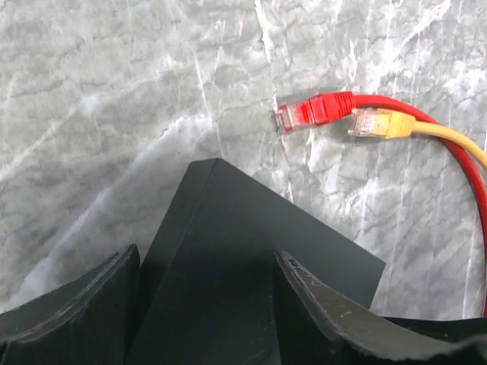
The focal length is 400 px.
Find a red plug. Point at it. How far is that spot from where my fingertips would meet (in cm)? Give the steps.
Where the fingertips would meet: pixel (205, 260), depth ≈ 14.9 cm
Red plug: pixel (326, 107), depth ≈ 18.4 cm
Forward = object depth − fingertip depth = 18.4 − 14.9 = 3.5 cm
Right of the fingertips ≈ 5.4 cm
Down from the fingertips ≈ -6.6 cm
Total distance = √(forward² + right² + down²) = √(3.5² + 5.4² + (-6.6)²) = 9.2 cm
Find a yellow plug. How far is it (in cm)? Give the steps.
Position in the image: (383, 123)
Edges: (381, 137), (383, 109)
Apparent size = √((383 − 381)² + (137 − 109)²) = 28 px
Real size ≈ 1.3 cm
Depth = focal length × real size / apparent size = 400 × 1.3 / 28 = 18.6 cm
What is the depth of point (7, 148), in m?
0.13
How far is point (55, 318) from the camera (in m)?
0.08
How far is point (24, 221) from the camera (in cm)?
13.6
